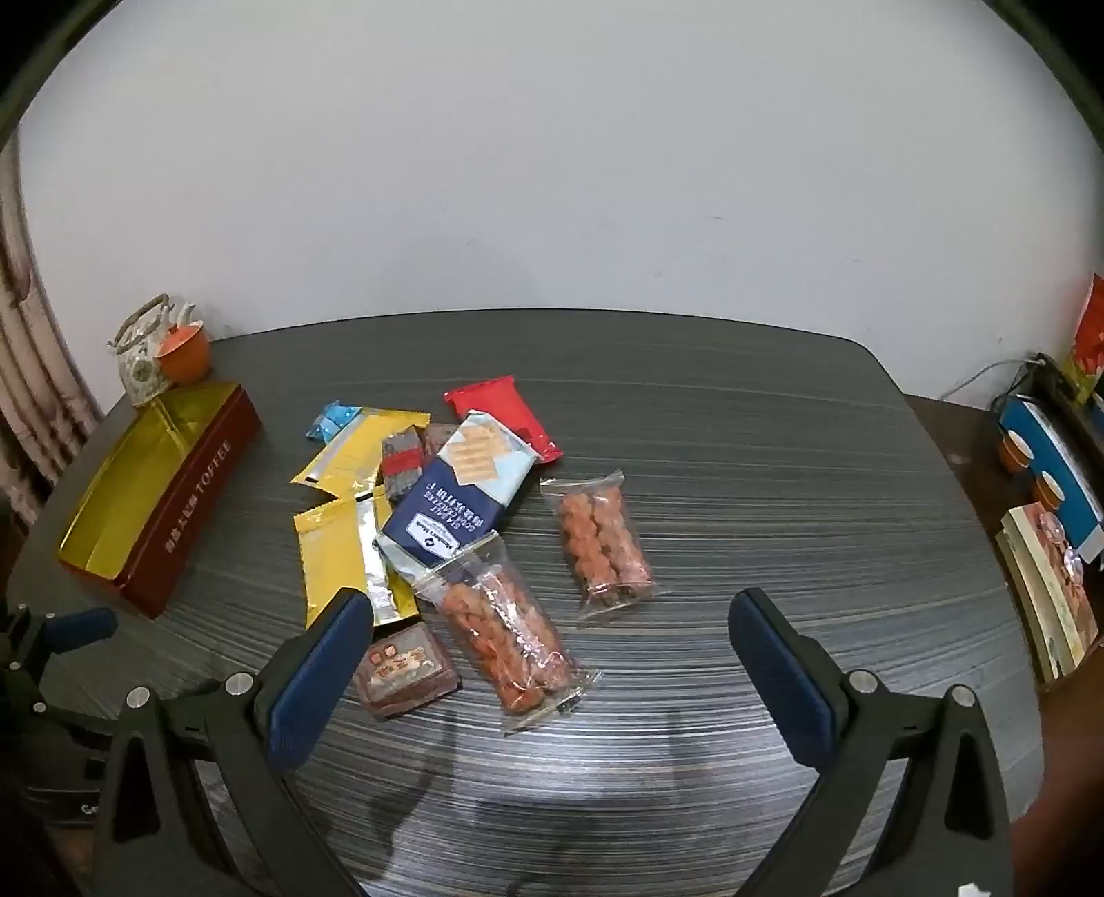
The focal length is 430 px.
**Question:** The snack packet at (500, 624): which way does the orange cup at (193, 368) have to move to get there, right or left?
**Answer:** Right.

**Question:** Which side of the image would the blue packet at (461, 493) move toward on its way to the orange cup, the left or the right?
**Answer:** Left.

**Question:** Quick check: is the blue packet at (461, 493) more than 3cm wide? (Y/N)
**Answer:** Y.

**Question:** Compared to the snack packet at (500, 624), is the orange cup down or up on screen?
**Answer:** Up.

